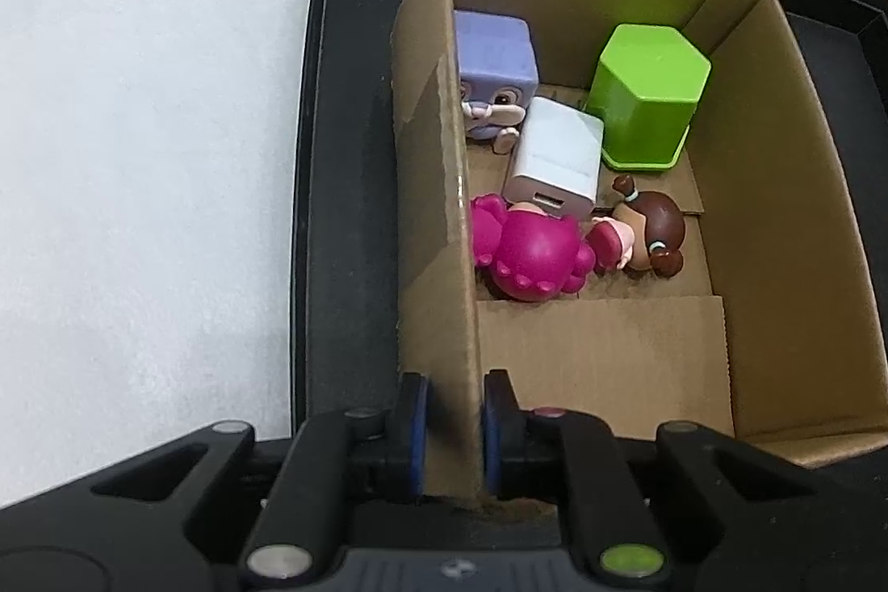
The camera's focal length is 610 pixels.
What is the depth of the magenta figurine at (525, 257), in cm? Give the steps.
True size ≈ 3.7 cm
Endpoints: (514, 299), (539, 208)
Size in pixels = √((539 - 514)² + (299 - 208)²) = 94 px
Depth = focal length · true size / size in pixels = 610 · 3.7 / 94 = 24.0 cm
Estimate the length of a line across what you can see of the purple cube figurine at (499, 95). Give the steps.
True size ≈ 6.2 cm
Endpoints: (493, 15), (504, 153)
Size in pixels = √((504 - 493)² + (153 - 15)²) = 138 px
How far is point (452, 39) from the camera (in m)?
0.174
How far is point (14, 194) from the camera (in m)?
0.224
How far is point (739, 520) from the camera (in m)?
0.062
